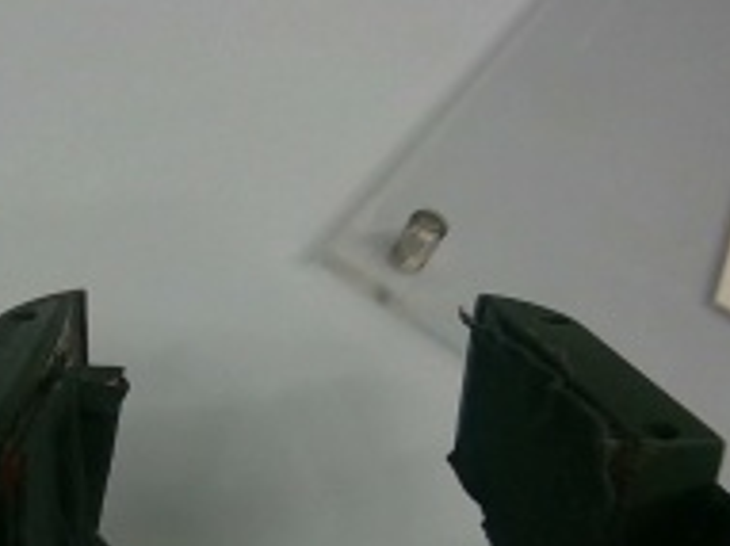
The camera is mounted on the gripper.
**Question:** From the camera, how far is the point at (212, 253)?
**Answer:** Around 167 mm.

**Question:** Could you estimate how far the point at (540, 330) is from the camera?
**Answer:** Around 98 mm.

**Question:** how far away is the point at (540, 280) from the camera in this shot
**Answer:** Around 190 mm.

**Question:** What's the camera's distance to the point at (395, 288)?
**Answer:** Around 176 mm.

**Question:** From this vantage point, how far off is the point at (105, 353)?
**Answer:** Around 146 mm.

**Question:** Distance from the point at (105, 353) to the point at (372, 231)?
**Answer:** Around 66 mm.

